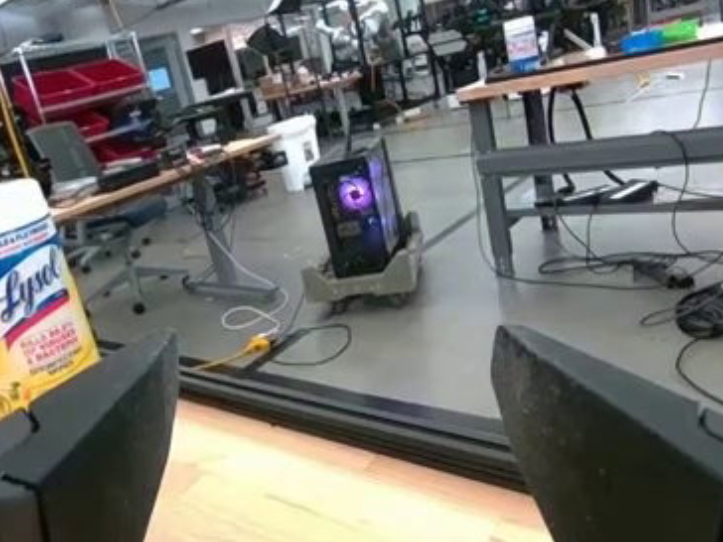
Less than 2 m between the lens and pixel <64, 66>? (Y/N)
N.

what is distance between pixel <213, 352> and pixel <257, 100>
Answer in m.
2.42 m.

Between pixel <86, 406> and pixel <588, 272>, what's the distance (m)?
2.68 m.

